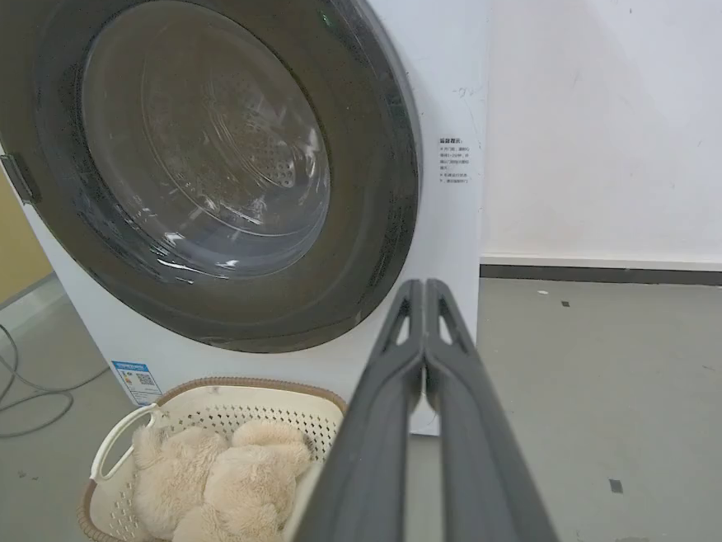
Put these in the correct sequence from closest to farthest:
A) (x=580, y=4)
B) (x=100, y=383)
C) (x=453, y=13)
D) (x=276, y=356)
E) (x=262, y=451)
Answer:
(x=453, y=13) → (x=262, y=451) → (x=276, y=356) → (x=580, y=4) → (x=100, y=383)

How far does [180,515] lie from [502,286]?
79.7cm

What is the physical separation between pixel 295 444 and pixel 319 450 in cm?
4.1

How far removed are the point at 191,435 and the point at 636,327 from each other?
86.7 cm

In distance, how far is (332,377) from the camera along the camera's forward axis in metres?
0.612

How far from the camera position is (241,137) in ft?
1.653

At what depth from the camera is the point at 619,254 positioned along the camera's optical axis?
89.7 cm

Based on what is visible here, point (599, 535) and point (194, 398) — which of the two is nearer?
point (599, 535)

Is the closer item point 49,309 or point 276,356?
point 276,356

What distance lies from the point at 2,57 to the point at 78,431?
2.124 feet

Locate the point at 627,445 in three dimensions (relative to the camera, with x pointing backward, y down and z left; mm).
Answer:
(-592, 282, -425)

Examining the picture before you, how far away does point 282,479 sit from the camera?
54.4 centimetres

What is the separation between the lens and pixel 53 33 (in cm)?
42.6

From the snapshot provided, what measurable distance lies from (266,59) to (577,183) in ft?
2.333

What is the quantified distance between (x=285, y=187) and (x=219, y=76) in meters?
0.138

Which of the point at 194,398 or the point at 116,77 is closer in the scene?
the point at 116,77

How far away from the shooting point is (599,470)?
0.567 meters

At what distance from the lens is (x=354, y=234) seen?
0.433 metres

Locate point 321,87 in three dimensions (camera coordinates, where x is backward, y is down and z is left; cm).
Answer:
(-37.2, -16.7, 3.6)

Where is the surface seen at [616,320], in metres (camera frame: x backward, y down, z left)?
(-0.834, 0.111, -0.570)

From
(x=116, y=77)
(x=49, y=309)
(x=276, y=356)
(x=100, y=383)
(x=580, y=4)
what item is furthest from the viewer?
(x=49, y=309)

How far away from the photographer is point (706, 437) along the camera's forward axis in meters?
0.575

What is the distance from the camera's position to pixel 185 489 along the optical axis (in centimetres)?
52.8
